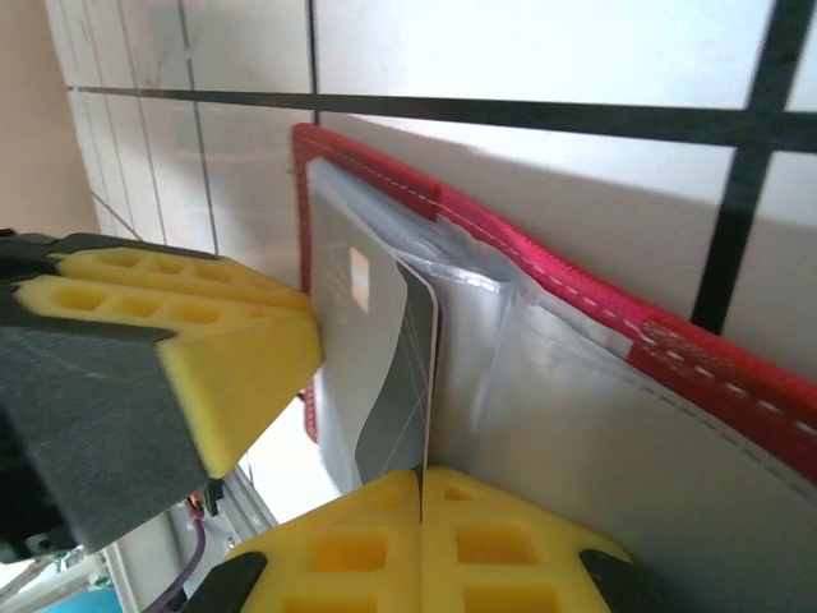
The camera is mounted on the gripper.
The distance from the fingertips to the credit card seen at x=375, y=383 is 3 centimeters.
